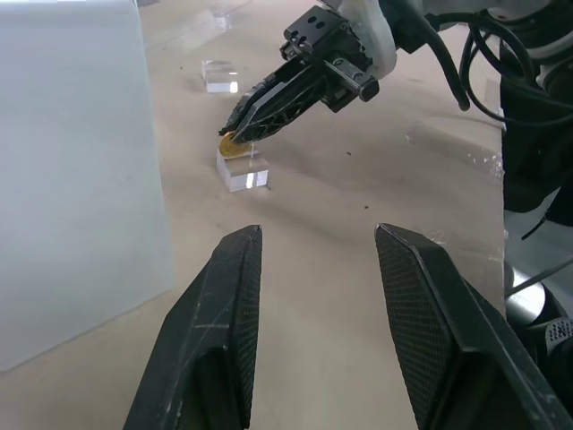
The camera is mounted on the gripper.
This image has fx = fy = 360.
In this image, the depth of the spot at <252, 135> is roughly 23 cm.
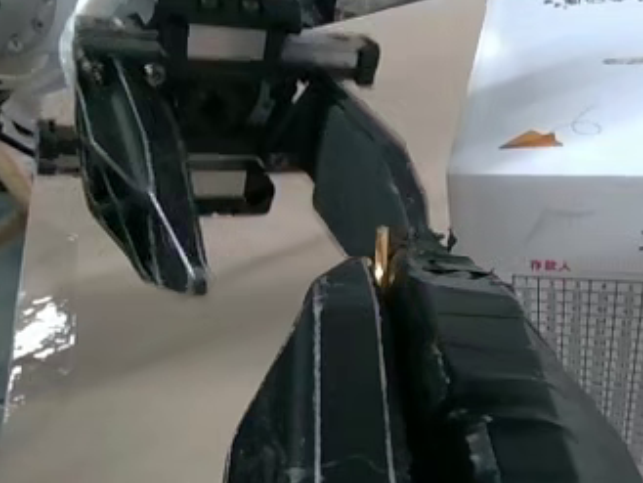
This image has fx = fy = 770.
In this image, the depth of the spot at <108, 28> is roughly 19 cm.
